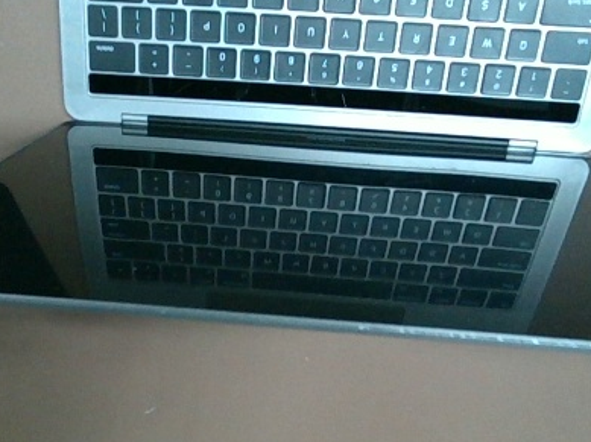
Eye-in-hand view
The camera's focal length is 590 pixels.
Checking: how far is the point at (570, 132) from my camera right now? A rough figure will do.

346 mm

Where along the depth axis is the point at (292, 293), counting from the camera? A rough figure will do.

186 mm

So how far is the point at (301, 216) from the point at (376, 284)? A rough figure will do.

62 mm

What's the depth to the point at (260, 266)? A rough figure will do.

203 mm

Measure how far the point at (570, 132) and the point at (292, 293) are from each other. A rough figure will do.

232 mm

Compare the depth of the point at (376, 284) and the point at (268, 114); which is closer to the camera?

the point at (376, 284)

